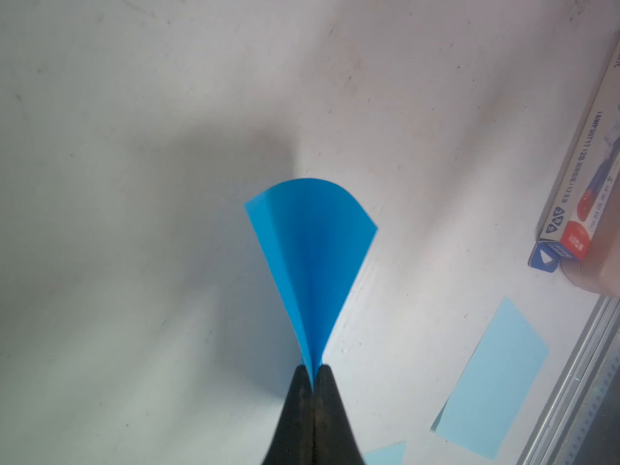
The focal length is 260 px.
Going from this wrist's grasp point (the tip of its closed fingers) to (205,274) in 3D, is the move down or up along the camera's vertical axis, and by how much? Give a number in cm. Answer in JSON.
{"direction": "up", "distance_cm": 3.2}

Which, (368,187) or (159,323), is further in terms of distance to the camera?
(368,187)

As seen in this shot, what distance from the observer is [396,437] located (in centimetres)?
19.0

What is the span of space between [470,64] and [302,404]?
187 mm

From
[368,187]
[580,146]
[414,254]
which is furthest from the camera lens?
[580,146]

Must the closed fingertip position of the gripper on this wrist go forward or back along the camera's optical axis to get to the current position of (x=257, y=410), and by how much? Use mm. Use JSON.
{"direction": "forward", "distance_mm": 44}

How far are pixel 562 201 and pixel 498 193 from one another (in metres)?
0.08

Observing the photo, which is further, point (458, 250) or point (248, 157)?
point (458, 250)

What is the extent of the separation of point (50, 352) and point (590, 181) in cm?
34.9

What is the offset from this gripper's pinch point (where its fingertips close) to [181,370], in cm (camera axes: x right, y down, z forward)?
(-6.0, 0.9, 2.4)

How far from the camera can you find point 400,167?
0.478 ft

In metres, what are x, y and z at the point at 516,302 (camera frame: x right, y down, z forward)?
(0.179, 0.056, 0.222)

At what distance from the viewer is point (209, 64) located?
0.10 meters

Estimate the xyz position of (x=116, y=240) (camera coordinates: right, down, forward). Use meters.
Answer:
(-0.073, 0.003, 0.100)

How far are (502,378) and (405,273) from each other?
0.555 ft

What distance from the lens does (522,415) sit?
26.4 cm

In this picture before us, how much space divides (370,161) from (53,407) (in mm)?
167

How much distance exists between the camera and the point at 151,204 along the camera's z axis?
0.10m

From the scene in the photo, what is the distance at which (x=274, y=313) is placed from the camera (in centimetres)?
13.3

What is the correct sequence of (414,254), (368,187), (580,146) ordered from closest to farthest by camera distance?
1. (368,187)
2. (414,254)
3. (580,146)

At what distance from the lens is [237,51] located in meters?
0.10

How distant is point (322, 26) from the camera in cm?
11.3

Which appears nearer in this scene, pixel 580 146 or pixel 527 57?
pixel 527 57

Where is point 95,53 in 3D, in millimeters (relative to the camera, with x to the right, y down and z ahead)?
(-71, -56, 87)

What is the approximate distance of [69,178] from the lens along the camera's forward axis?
9.1 cm

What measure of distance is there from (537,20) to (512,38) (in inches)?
1.09

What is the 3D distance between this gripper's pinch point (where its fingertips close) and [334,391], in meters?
0.02
